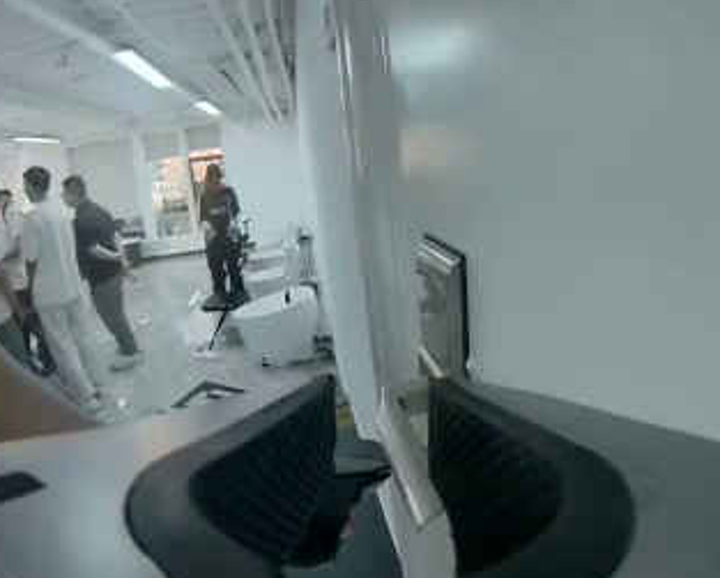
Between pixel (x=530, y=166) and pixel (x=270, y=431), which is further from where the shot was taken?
Pixel (x=530, y=166) is the farther one.
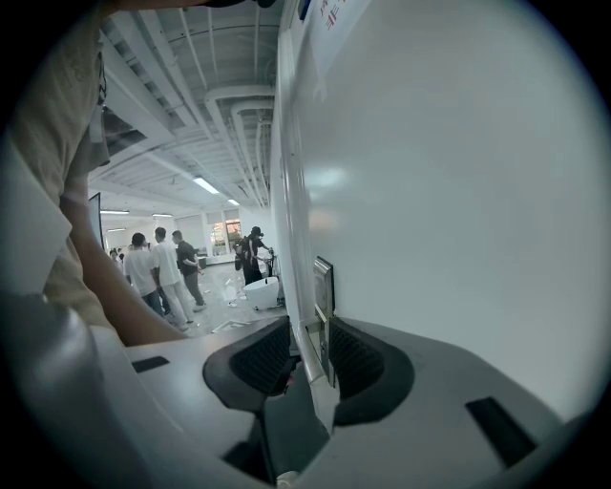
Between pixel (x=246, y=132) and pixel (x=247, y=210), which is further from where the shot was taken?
Pixel (x=247, y=210) is the farther one.
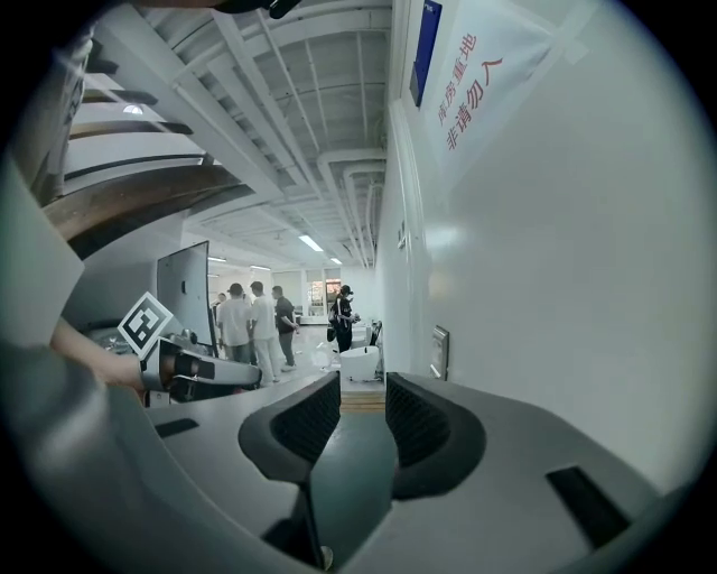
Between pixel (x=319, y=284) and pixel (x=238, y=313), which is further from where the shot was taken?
Pixel (x=319, y=284) is the farther one.
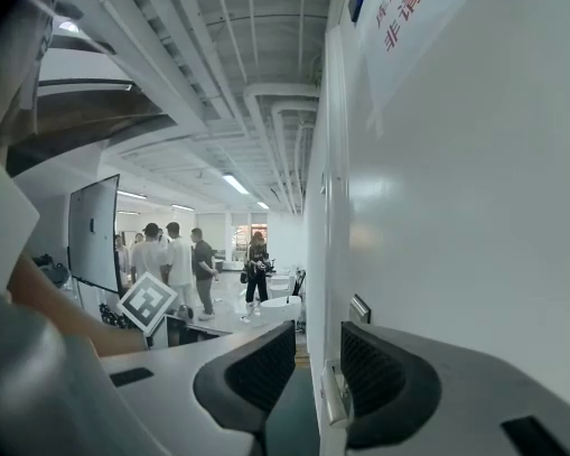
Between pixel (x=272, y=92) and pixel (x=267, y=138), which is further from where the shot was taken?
Pixel (x=267, y=138) is the farther one.
